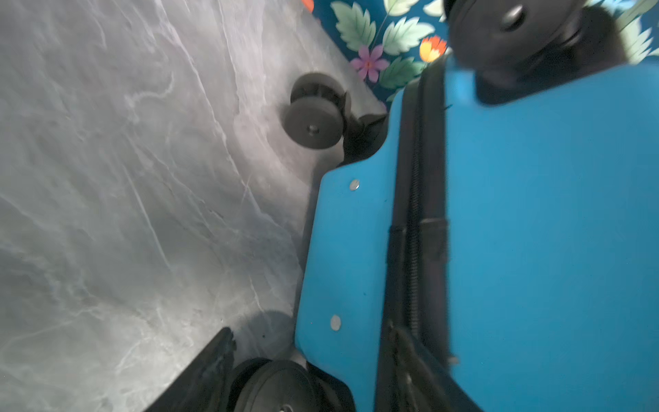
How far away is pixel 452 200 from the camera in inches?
5.60

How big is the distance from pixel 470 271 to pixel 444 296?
0.02m

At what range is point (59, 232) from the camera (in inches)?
4.67

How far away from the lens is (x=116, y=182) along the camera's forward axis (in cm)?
13.8

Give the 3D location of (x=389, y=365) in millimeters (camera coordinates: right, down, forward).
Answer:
(43, 88, 137)

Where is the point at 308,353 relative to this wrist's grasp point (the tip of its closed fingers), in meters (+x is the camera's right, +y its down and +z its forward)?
(-0.006, 0.058, 0.090)

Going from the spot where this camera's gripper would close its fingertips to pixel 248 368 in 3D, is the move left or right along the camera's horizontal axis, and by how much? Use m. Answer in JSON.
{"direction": "left", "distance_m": 0.046}

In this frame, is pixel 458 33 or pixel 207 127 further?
pixel 207 127

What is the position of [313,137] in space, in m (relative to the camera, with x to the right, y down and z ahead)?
(-0.004, -0.068, 0.241)

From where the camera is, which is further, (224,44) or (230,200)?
(224,44)

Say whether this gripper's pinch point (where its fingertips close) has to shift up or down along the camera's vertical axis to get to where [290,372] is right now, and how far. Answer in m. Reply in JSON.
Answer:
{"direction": "down", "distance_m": 0.051}

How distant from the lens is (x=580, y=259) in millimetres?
99

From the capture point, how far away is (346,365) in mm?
159

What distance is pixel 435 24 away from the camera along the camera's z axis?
1.090 ft

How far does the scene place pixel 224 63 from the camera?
204 millimetres

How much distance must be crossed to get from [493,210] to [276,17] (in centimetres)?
28.5

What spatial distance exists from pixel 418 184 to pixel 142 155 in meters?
0.19

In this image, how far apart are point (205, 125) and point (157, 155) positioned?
0.04m

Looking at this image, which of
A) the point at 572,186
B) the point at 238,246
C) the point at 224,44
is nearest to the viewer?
the point at 572,186

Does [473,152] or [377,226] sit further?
[377,226]

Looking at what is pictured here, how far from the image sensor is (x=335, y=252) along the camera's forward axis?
19.8 centimetres

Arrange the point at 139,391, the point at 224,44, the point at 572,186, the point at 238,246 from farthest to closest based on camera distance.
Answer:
the point at 224,44 > the point at 238,246 > the point at 139,391 > the point at 572,186

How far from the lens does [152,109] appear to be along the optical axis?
0.16m

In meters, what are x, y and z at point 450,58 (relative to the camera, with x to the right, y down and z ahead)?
(0.102, -0.106, 0.174)

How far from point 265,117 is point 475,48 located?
17.0 centimetres

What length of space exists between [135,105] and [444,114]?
21.2cm

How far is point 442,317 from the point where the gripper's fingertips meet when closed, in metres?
0.08
